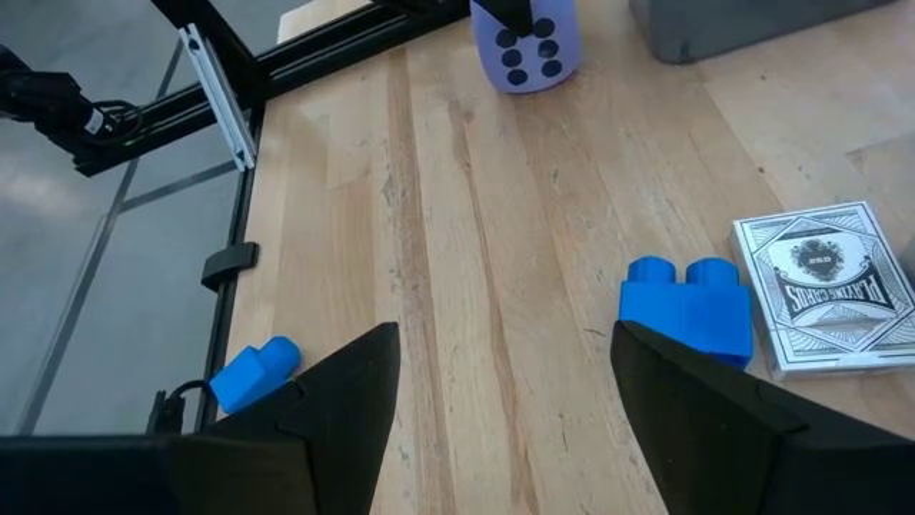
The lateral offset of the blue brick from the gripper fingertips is 11 cm to the right.
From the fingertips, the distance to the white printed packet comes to 22 cm.
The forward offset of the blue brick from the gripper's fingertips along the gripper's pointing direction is 12 cm.
